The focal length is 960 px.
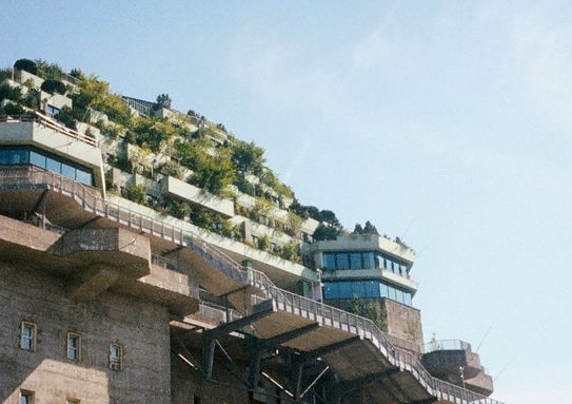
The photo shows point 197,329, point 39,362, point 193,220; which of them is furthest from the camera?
point 193,220

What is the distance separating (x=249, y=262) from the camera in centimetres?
7663

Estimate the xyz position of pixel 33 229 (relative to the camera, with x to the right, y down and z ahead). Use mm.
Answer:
(-13383, 1445, 50468)

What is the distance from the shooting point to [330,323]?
6039cm

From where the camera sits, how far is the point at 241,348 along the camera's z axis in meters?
64.4

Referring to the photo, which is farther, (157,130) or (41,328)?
(157,130)

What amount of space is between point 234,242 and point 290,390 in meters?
13.6

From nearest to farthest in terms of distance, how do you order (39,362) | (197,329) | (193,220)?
(39,362) < (197,329) < (193,220)

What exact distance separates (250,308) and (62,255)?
1346 cm

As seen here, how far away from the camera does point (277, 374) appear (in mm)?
68796

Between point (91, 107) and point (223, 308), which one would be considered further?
point (91, 107)

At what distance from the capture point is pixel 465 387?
80.0 m

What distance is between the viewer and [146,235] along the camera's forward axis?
56939mm

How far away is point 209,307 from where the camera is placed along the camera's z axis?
2455 inches

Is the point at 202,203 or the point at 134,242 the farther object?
the point at 202,203

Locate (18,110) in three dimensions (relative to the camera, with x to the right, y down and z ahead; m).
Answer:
(-18.56, -6.36, 66.38)

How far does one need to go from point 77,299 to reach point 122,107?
91.6ft

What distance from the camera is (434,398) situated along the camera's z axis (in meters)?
68.5

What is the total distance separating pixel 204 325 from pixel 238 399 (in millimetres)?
6432

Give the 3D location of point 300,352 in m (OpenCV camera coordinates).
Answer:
(1.02, 10.41, 66.17)

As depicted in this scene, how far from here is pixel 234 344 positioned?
209 ft

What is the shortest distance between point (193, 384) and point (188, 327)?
12.4ft

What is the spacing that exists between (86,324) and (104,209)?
7008mm
